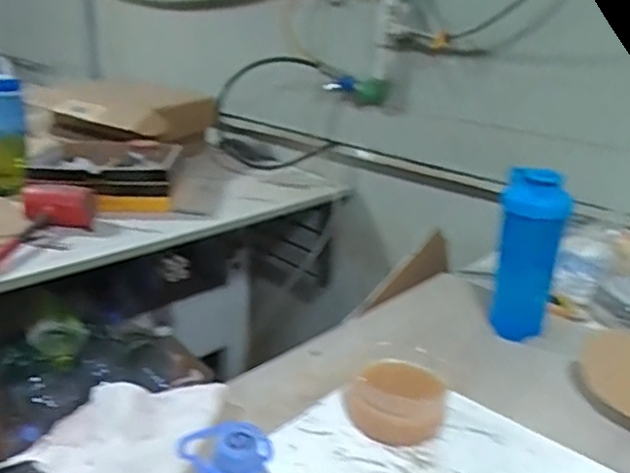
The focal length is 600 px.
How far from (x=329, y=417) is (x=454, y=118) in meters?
0.811

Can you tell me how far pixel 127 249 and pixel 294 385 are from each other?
0.600 m

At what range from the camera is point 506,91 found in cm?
118.8

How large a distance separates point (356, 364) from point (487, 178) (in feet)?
2.579

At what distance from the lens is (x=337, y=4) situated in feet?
4.416

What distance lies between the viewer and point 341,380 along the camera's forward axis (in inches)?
28.02

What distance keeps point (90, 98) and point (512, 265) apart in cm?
121.6

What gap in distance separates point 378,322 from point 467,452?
0.840ft

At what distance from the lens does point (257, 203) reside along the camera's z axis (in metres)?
1.380

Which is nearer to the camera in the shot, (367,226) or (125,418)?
(125,418)

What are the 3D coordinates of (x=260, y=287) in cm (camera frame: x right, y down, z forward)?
(-15.0, 13.9, 165.0)

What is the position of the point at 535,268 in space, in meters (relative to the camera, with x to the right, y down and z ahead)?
(0.287, 0.041, 0.788)

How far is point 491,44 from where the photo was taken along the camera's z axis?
3.597 feet

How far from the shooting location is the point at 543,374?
0.764 metres

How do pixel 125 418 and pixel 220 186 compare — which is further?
pixel 220 186

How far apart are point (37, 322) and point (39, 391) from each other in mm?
162

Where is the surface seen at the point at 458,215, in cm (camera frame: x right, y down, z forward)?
(34.0, -5.0, 143.2)

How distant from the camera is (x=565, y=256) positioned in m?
0.907

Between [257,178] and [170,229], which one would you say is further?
[257,178]

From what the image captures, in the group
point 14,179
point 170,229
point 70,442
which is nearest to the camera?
point 70,442

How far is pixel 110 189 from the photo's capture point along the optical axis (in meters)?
1.314

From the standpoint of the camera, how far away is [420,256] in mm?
1072

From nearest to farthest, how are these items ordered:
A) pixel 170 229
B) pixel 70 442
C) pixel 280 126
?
pixel 70 442 < pixel 170 229 < pixel 280 126
